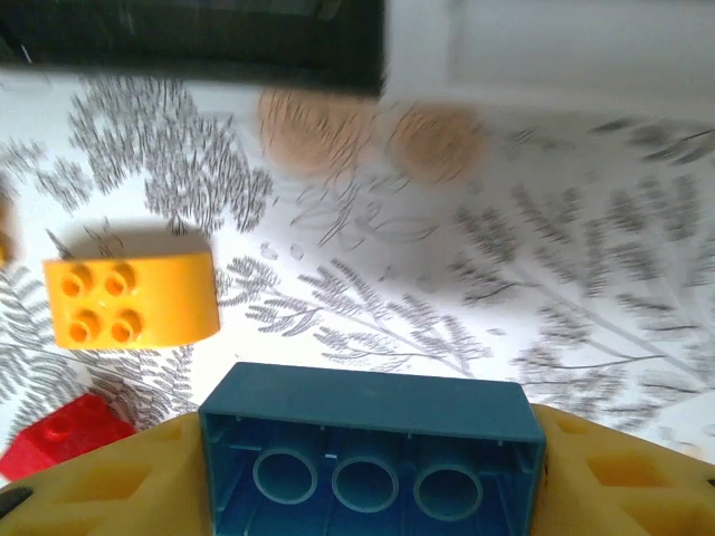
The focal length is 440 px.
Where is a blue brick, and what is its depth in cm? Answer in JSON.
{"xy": [316, 451], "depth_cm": 8.1}
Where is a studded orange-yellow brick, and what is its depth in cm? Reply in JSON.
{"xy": [150, 302], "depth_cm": 14.7}
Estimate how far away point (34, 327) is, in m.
0.176
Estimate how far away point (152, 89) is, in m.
0.155
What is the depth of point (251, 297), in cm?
16.2
